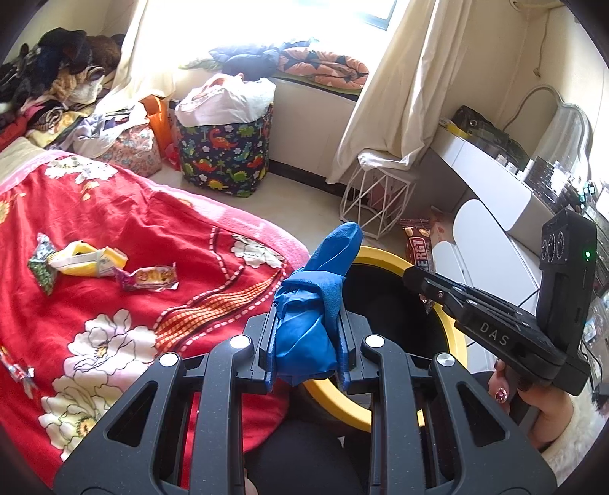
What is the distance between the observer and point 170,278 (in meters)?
0.243

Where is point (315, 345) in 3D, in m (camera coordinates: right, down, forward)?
(0.004, 0.038, 0.081)

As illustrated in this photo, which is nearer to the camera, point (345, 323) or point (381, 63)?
point (345, 323)

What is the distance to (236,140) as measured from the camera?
1003 millimetres

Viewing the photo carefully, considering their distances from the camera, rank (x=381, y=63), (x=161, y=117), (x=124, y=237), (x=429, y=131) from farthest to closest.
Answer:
(x=161, y=117)
(x=429, y=131)
(x=381, y=63)
(x=124, y=237)

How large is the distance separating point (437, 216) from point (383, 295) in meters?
0.969

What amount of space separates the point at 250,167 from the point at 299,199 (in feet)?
1.238

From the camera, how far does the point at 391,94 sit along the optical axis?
0.972 meters

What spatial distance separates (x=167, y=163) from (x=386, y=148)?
1384 mm

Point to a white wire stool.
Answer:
(376, 198)

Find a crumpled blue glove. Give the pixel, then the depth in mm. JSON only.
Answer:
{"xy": [315, 304], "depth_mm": 95}

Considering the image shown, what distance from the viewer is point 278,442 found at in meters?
0.172

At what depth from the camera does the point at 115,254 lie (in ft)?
0.698

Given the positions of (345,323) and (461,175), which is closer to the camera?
(345,323)

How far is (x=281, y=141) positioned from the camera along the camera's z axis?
1.384 m

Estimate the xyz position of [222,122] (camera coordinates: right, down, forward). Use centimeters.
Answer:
(-37.3, -54.4, 92.2)

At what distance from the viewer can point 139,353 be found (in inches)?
6.61

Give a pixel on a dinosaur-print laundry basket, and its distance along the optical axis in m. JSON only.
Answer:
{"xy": [225, 152], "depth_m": 1.034}

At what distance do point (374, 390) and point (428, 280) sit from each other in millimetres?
122

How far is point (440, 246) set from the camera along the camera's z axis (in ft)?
2.593

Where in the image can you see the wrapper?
[418,248]

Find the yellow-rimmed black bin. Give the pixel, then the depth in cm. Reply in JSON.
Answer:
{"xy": [455, 338], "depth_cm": 27.6}

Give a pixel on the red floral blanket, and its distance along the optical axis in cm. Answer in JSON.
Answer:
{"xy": [113, 213], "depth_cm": 26.1}
